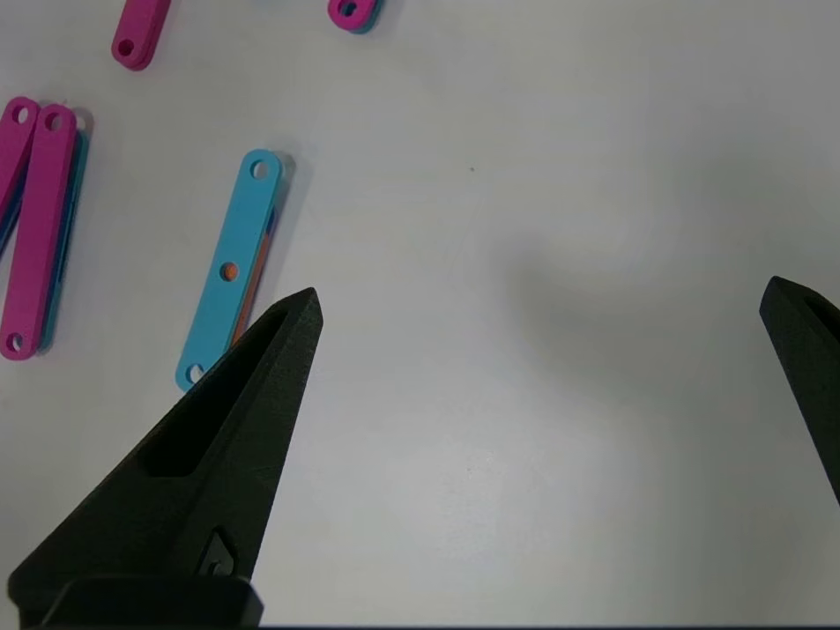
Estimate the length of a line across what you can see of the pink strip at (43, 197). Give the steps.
Actual span ≈ 12.8 cm
Edge pixels: (17, 359), (59, 106)
Span in pixels = √((59 − 17)² + (359 − 106)²) = 256 px
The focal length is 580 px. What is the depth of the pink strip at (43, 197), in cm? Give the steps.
Distance = focal length × actual span ÷ span in pixels = 580 × 12.8 ÷ 256 = 29.0 cm
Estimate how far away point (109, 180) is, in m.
0.29
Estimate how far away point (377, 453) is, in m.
0.26
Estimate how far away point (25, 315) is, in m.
0.28
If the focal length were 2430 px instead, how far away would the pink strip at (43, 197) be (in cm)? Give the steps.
Distance = focal length × actual span ÷ span in pixels = 2430 × 12.8 ÷ 256 = 121.5 cm
